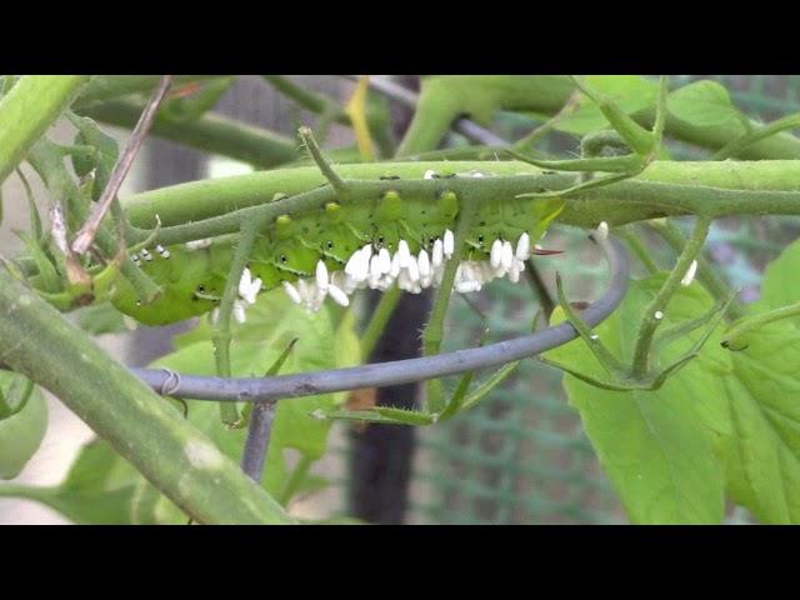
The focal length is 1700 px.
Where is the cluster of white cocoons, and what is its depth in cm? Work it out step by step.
Position in the image: (409, 270)
Endpoints: (284, 288), (529, 255)
Size in pixels = sqrt((529 - 284)^2 + (288 - 255)^2) = 247 px
Actual size ≈ 3.5 cm
Distance from the camera = focal length * actual size / size in pixels = 1700 * 3.5 / 247 = 24.1 cm
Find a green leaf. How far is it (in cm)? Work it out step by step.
Position in the image: (658, 421)
Endpoints: (633, 281), (678, 521)
Size in pixels = sqrt((678 - 633)^2 + (521 - 281)^2) = 244 px
Actual size ≈ 3.7 cm
Distance from the camera = focal length * actual size / size in pixels = 1700 * 3.7 / 244 = 25.8 cm
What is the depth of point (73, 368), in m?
0.178
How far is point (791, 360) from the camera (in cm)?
25.9
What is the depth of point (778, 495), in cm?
26.7
